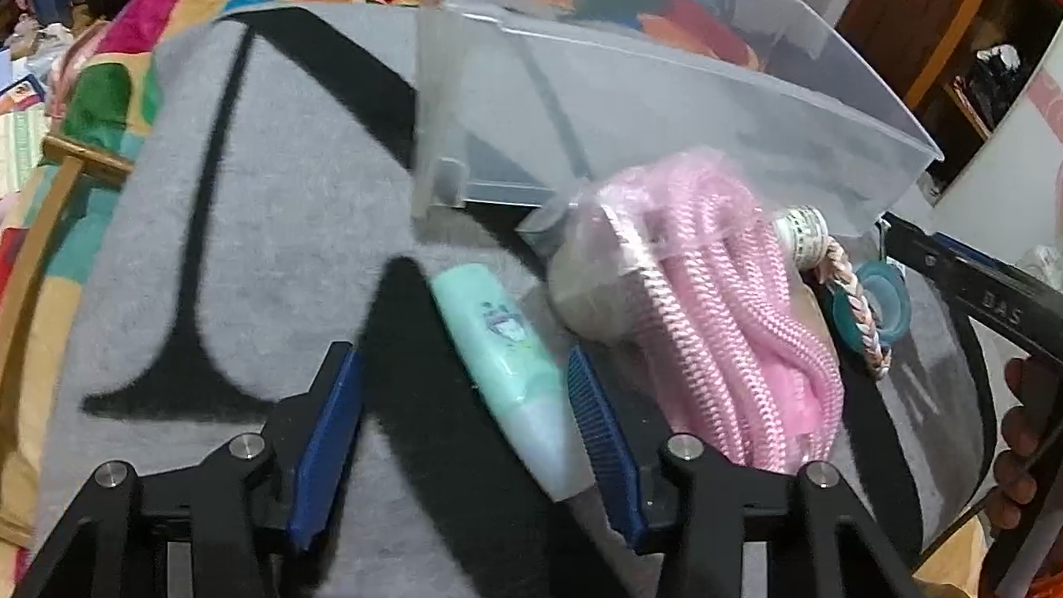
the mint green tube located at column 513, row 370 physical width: 2 cm.
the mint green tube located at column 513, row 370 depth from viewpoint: 12 cm.
